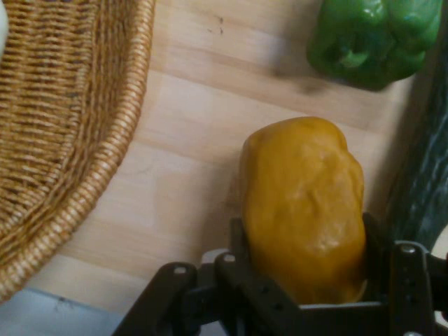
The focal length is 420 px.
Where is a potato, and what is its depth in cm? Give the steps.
Location: (304, 209)
Opposite edges: (241, 212), (362, 209)
Span in pixels = √((362 − 241)² + (212 − 209)²) = 121 px
Actual span ≈ 4.5 cm
Distance from the camera = focal length × actual span ÷ span in pixels = 420 × 4.5 ÷ 121 = 15.6 cm
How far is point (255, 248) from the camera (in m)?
0.159
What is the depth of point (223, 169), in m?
0.246
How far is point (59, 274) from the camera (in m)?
0.226
